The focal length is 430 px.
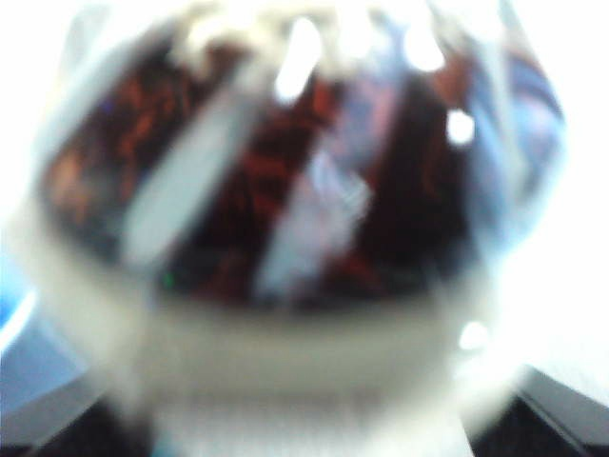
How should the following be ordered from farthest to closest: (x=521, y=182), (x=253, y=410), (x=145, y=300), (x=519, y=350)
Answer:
(x=521, y=182) > (x=519, y=350) > (x=145, y=300) > (x=253, y=410)

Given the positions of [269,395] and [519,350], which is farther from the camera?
[519,350]

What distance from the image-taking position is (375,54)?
26.5 cm

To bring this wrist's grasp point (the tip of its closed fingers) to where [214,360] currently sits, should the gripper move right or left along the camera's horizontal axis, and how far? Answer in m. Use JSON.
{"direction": "left", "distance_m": 0.027}

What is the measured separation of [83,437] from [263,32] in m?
0.247

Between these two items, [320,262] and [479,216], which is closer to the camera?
[320,262]

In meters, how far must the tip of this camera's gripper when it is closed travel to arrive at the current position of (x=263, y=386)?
0.021

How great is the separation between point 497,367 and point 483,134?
0.195 meters

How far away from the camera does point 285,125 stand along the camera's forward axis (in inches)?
8.33

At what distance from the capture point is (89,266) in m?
0.172

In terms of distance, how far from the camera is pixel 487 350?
98mm

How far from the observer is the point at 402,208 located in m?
0.184

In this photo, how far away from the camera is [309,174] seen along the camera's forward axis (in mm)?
189

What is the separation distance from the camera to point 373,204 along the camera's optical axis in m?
0.182

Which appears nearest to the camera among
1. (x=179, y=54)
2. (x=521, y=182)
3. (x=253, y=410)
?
(x=253, y=410)

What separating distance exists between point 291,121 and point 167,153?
0.062 m

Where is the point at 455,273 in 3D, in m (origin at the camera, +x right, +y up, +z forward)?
(0.064, -0.021, 0.192)

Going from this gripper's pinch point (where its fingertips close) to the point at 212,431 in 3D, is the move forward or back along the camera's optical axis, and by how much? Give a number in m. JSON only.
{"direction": "back", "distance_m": 0.019}

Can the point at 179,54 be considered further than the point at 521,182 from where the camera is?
No

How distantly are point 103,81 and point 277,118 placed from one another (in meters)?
0.106

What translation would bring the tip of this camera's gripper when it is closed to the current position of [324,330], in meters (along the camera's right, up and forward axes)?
(0.003, -0.002, 0.008)

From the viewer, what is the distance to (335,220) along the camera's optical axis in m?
0.172

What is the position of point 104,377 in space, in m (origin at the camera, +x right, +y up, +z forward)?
(-0.045, -0.032, 0.093)

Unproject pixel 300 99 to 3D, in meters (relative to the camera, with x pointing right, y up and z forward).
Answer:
(-0.006, 0.067, 0.227)

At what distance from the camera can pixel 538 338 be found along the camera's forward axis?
0.683 feet

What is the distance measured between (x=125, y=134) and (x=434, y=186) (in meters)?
0.152

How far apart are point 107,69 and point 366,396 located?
230mm
